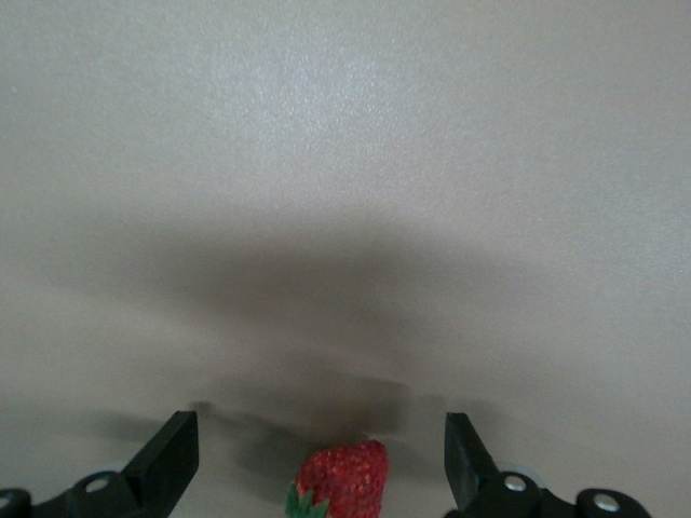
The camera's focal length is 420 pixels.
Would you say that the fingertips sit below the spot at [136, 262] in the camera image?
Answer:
yes
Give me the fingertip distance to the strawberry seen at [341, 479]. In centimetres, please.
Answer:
2.6
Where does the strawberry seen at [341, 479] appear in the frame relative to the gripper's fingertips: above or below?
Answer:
below
